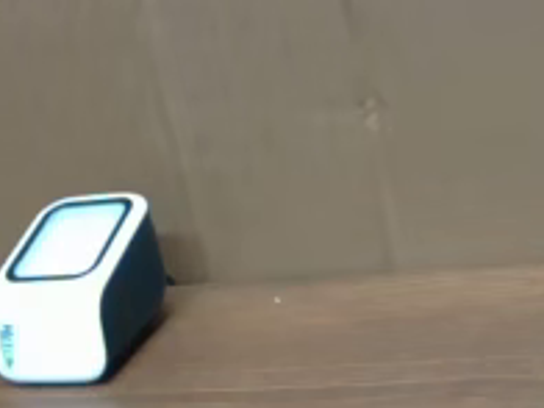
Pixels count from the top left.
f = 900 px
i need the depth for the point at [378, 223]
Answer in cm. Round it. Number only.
65
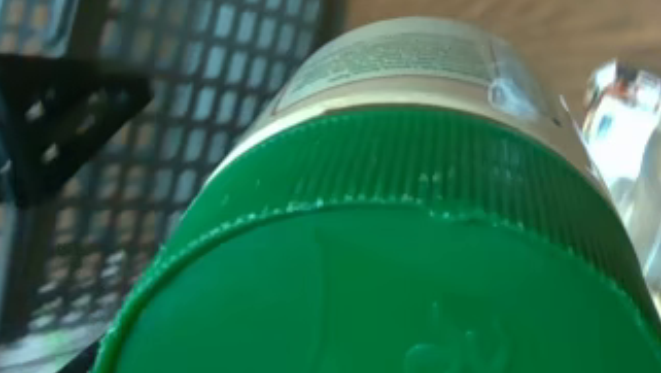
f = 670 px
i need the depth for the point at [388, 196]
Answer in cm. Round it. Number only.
7
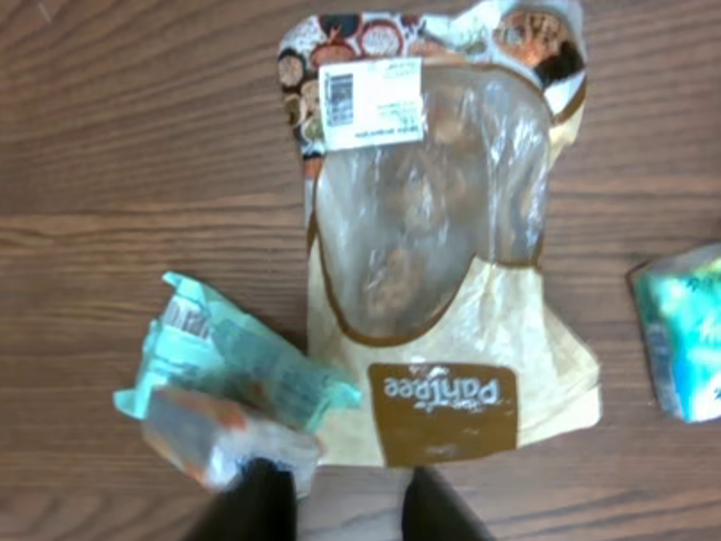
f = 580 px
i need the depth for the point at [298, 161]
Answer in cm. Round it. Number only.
31
